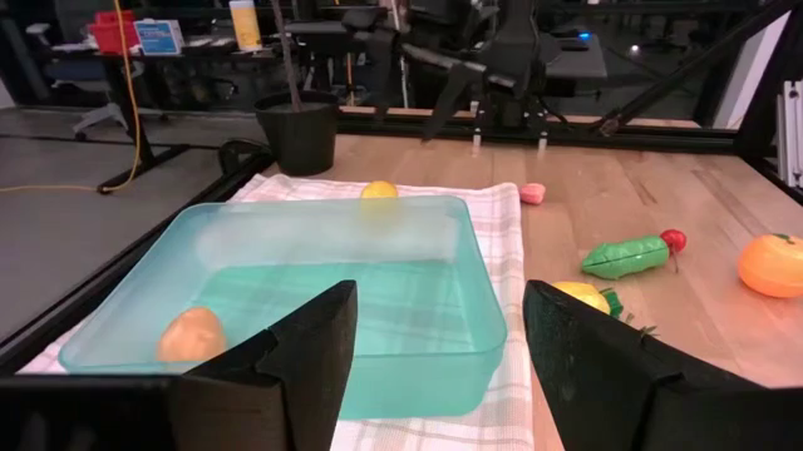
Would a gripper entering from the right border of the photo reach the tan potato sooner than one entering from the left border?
No.
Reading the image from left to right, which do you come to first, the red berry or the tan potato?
The tan potato.
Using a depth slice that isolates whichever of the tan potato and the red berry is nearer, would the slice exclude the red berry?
Yes.
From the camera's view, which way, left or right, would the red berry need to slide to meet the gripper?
Left.
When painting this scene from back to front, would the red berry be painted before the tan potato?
Yes.
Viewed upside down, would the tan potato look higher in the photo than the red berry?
Yes.
